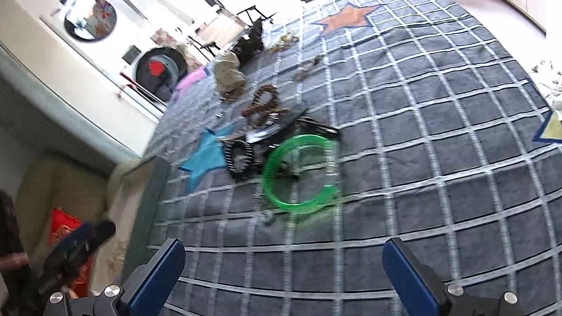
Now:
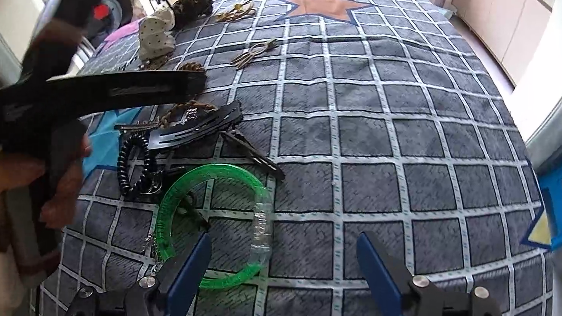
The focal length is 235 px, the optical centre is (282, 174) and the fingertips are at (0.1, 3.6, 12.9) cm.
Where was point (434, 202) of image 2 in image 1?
[446, 126]
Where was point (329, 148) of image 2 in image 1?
[367, 113]
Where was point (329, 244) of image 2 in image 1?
[377, 167]
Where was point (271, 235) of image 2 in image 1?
[340, 172]
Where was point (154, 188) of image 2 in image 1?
[258, 163]
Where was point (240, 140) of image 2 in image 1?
[311, 121]
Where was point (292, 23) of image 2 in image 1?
[327, 40]
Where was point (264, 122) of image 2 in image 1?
[324, 109]
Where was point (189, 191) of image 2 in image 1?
[283, 160]
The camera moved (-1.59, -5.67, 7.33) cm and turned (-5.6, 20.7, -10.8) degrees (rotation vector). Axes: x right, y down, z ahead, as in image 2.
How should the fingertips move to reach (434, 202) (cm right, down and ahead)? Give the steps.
In image 1: (446, 126)
Lens distortion: too large to triangulate
Estimated depth ≈ 12.8 cm
Right of the camera ≈ 9.8 cm
Down from the camera ≈ 1.9 cm
Offset = (right, down, depth) − fingertips = (9.8, 1.9, 12.8) − (0.1, 3.6, 12.9) = (9.7, -1.7, -0.1) cm
Is that point where the fingertips would close? no
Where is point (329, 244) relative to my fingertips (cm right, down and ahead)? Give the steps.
In image 1: (377, 167)
Lens distortion: small
Corrected for the turn = (377, 167) rotated by (5.6, -20.7, 10.8) degrees = (290, 154)
Shift in y = 154 − 244 = -90 px
Pixels from centre = 154 − 174 = -20 px
Depth = (focal length × move down − pixels from centre × move ahead) / shift = (235 × (-5.67) − (-20) × 7.33) / (-90) = (-1332.45 − (-146.6)) / (-90) = -1185.85 / (-90) = 13.2 cm
Right of the camera ≈ 2.7 cm
Down from the camera ≈ 4.1 cm
Offset = (right, down, depth) − fingertips = (2.7, 4.1, 13.2) − (0.1, 3.6, 12.9) = (2.6, 0.5, 0.3) cm
Is that point where the fingertips would close? maybe
